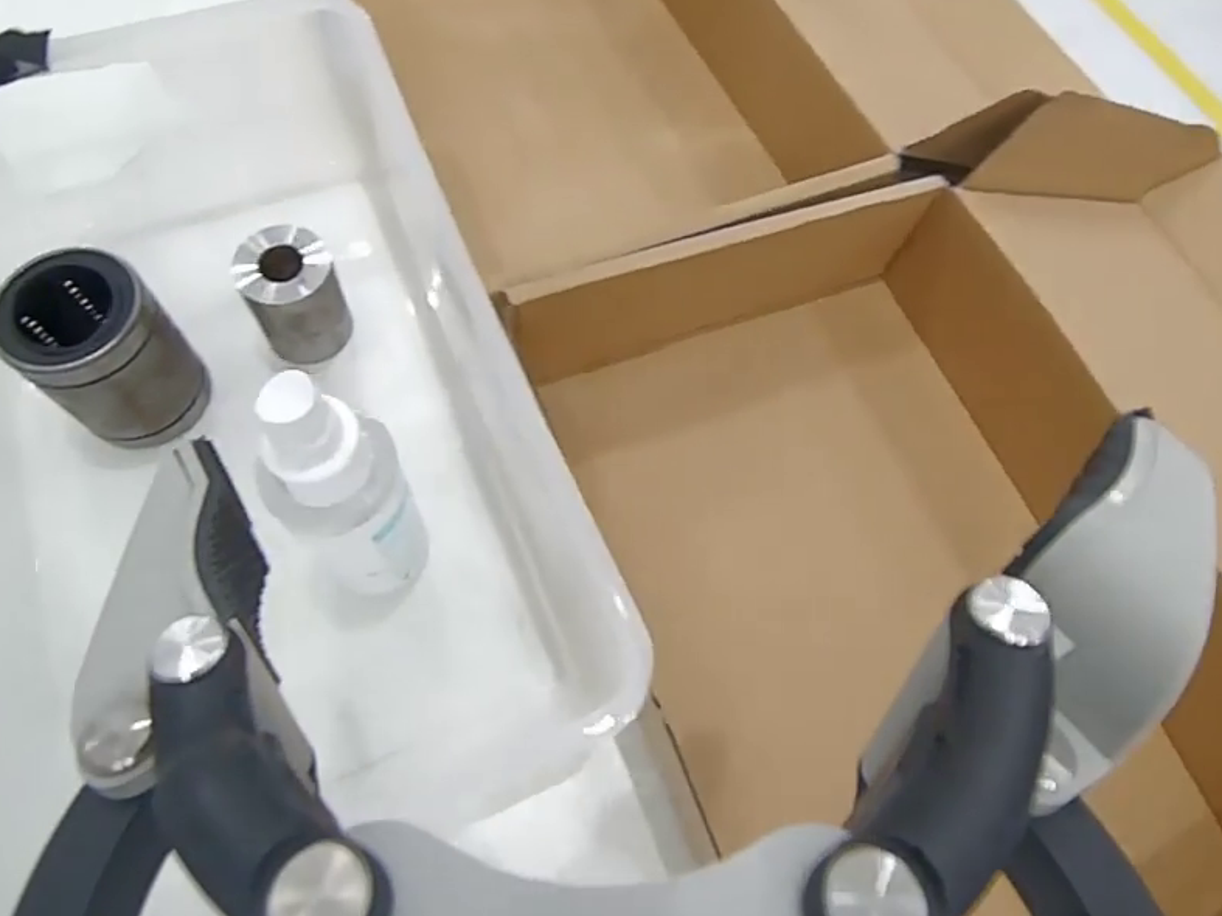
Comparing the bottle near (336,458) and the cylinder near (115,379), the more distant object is the cylinder.
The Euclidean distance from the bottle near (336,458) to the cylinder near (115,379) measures 5.0 inches.
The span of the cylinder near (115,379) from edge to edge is 2.0 inches.
